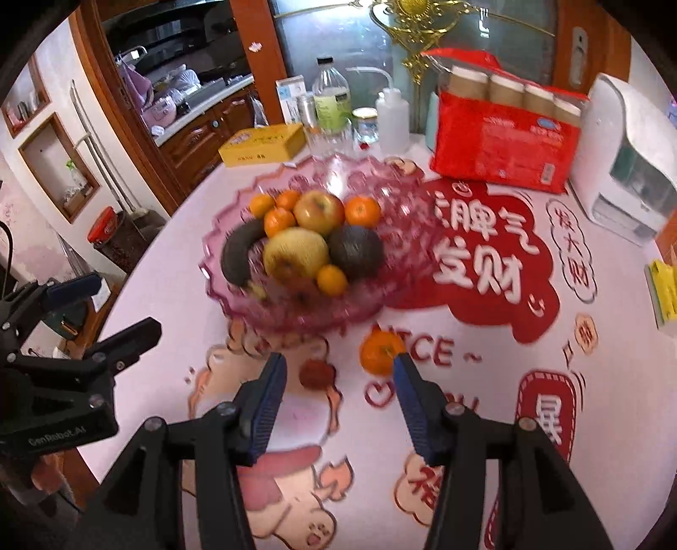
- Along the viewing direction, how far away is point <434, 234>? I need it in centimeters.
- Estimated at 24.1 cm.
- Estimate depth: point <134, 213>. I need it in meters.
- I'd estimate 1.063 m.
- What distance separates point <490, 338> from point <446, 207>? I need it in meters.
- I'd say 0.208 m.
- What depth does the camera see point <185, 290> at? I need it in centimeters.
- Roughly 34.2 cm from the viewpoint.
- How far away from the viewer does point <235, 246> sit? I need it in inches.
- It's roughly 10.9 in from the lens.
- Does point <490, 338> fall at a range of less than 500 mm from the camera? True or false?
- true
